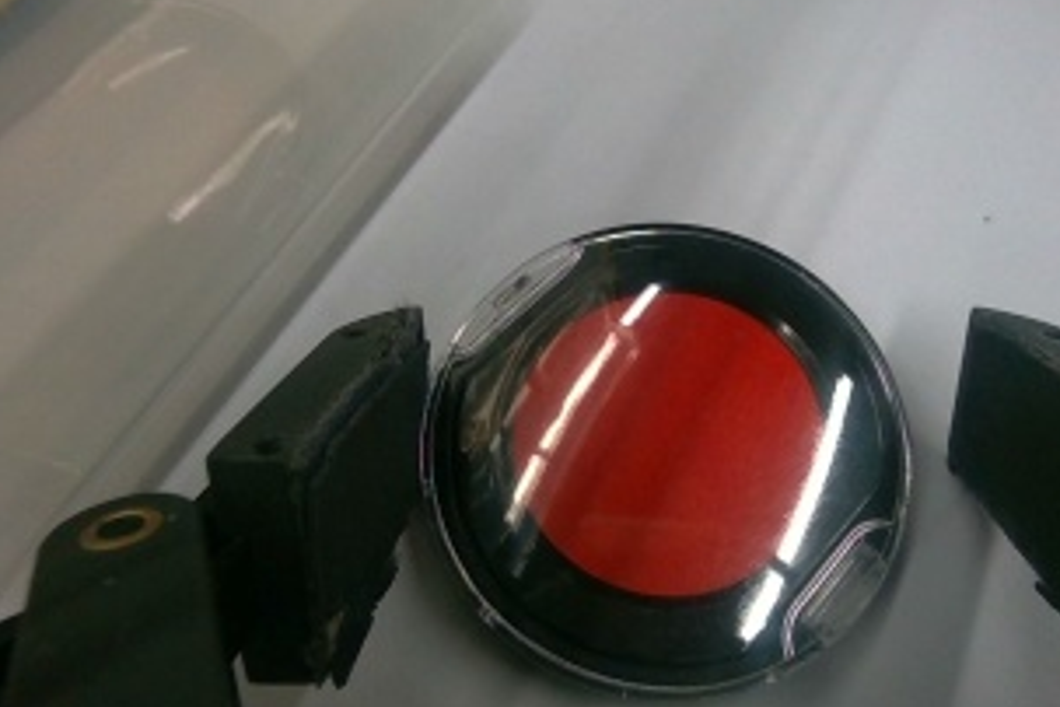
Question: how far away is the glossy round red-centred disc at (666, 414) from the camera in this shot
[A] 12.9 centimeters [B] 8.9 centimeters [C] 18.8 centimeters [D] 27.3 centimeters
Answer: B

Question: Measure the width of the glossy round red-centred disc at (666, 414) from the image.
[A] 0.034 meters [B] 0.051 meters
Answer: A

